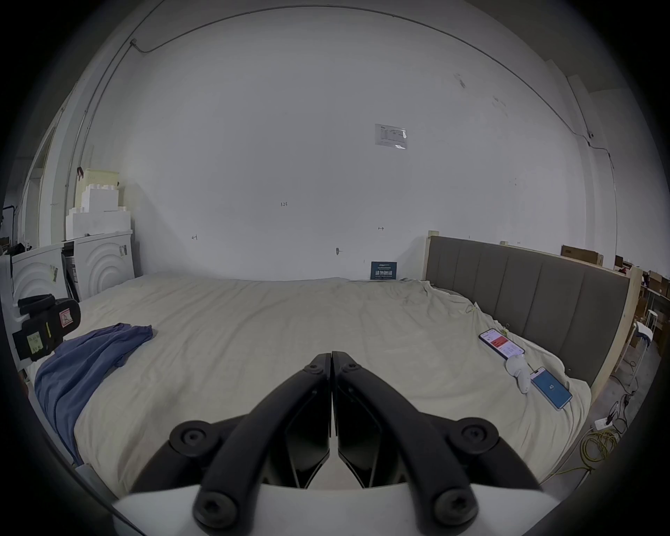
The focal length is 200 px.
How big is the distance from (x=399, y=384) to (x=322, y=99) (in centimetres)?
152.6

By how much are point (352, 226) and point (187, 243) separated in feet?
3.736

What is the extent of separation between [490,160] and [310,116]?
57.97 inches

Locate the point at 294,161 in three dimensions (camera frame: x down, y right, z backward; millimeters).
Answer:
(-660, -252, -1091)

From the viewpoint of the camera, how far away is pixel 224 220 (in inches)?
44.40

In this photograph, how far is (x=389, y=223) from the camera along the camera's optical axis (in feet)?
3.994

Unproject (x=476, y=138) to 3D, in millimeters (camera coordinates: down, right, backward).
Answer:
(-1063, 1150, -1117)

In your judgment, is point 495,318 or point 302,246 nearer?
point 495,318

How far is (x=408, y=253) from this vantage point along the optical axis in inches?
49.91

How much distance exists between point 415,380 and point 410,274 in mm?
993

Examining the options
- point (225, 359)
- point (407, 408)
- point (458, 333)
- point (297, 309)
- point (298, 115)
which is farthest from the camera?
point (298, 115)

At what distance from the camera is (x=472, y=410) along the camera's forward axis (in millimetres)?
271

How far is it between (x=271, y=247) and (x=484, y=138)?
75.74 inches

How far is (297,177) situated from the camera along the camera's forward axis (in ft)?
3.660

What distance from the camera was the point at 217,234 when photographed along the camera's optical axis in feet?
3.745

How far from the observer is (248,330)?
560 millimetres

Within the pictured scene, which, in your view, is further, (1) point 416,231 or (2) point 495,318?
(1) point 416,231

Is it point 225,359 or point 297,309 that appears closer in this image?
point 225,359

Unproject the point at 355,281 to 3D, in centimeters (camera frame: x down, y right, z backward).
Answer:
(7.6, 12.1, -119.2)

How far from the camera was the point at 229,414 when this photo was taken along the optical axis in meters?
0.268

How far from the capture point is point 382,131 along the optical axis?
1.083m

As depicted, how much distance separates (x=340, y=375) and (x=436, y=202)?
4.658 feet

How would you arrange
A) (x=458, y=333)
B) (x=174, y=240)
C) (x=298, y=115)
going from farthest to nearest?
(x=174, y=240), (x=298, y=115), (x=458, y=333)
